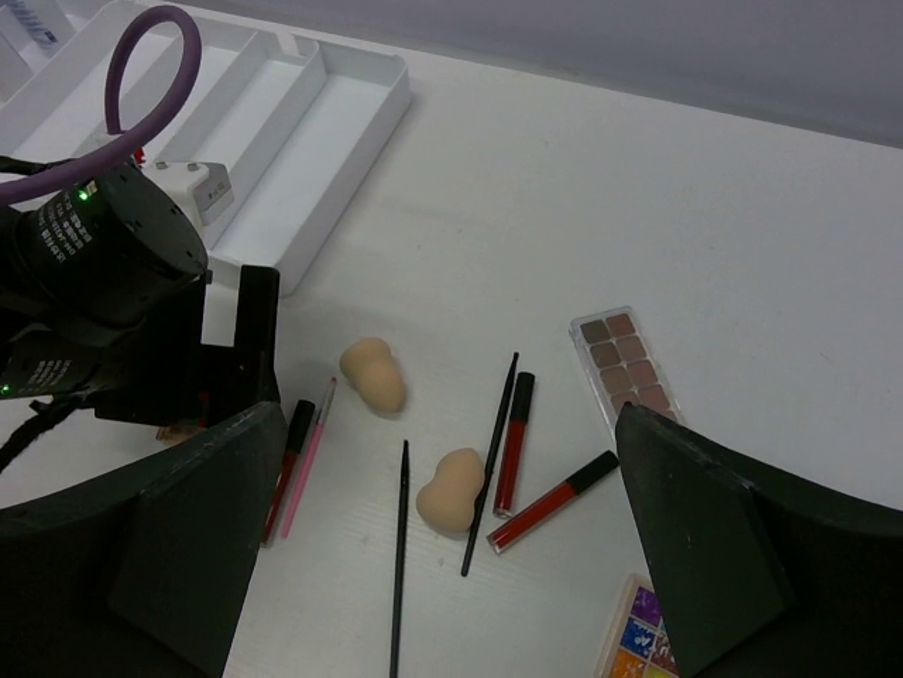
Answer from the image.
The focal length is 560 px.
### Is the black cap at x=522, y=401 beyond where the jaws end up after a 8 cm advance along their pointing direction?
Yes

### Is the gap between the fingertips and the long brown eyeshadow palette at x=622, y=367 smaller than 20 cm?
No

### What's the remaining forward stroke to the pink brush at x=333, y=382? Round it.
Roughly 17 cm.

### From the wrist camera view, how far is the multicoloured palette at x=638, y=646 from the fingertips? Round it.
Roughly 27 cm.

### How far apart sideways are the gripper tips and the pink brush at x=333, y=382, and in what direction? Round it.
Estimate: 9 cm to the left.

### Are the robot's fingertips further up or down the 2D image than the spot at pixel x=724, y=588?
The robot's fingertips are further up in the 2D image.

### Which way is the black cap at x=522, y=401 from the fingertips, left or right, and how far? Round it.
Probably 5 cm to the right.

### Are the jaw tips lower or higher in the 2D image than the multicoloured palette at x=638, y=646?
In the 2D image, the jaw tips appear higher than the multicoloured palette at x=638, y=646.

